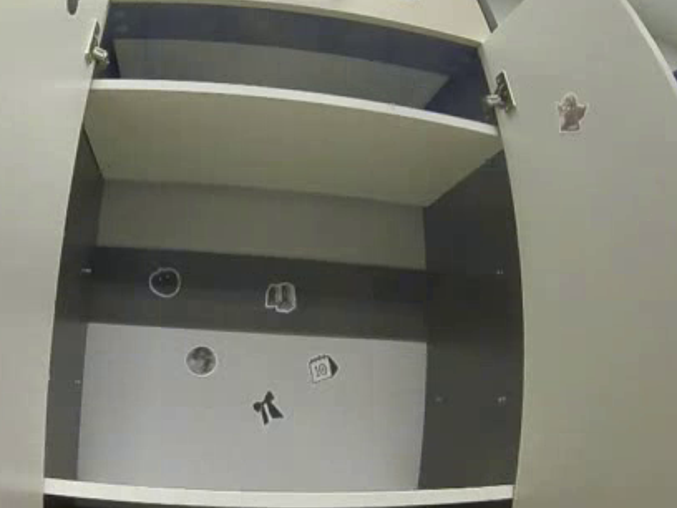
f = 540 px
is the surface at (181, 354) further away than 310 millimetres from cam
yes
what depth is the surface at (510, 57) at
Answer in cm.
58.7 centimetres
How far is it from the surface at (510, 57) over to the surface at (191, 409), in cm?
66.3 centimetres
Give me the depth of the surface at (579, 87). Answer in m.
0.465 metres
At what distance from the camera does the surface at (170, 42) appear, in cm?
64.4 centimetres
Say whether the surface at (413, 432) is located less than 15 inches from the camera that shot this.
no
